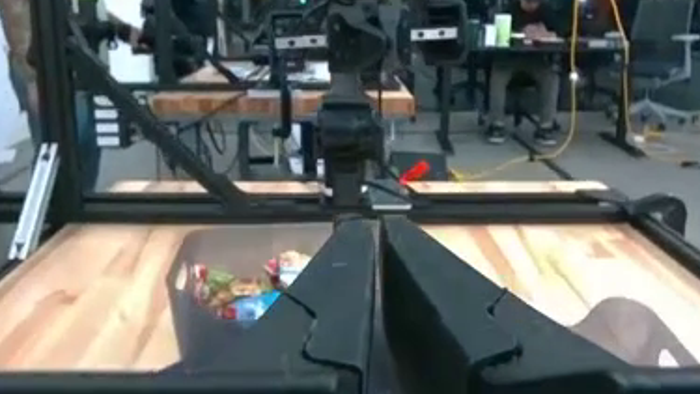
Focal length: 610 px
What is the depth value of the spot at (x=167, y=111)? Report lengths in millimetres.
around 1760 mm
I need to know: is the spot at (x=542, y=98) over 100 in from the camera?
yep
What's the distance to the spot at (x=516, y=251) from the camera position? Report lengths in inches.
around 28.0 in
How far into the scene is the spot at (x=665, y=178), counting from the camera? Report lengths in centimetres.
around 399.4 cm
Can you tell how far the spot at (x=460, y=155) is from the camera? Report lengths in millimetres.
around 4456 mm
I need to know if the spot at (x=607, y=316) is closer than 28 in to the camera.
yep
